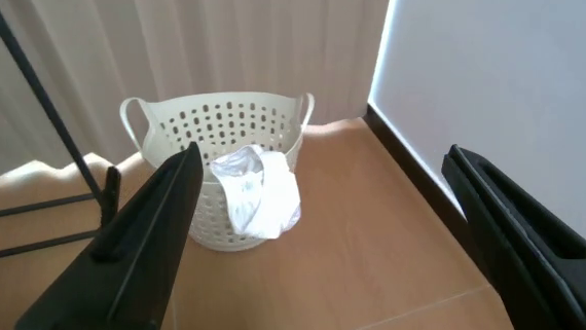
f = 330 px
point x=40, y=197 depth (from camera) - 109 centimetres
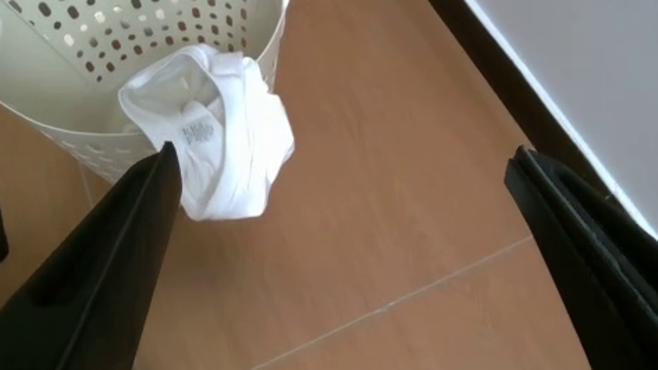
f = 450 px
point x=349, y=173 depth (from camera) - 83 centimetres
